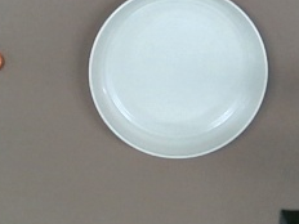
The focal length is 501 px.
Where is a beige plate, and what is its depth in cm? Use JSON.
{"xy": [178, 70], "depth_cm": 57.2}
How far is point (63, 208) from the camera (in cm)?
60.7
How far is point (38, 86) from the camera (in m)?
0.578
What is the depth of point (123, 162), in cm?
59.6
